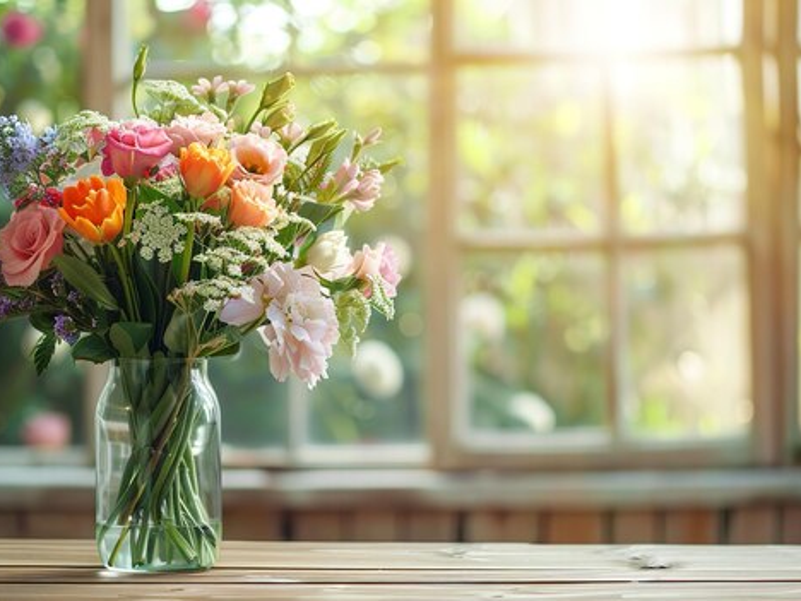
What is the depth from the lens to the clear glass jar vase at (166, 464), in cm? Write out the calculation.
Edges: (158, 358), (158, 571)
Real span across the line of sight: about 23.1 cm
Span in pixels = 571 - 358 = 213 px
Focal length: about 1630 px
Depth = focal length * real span / span in pixels = 1630 * 23.1 / 213 = 176.8 cm
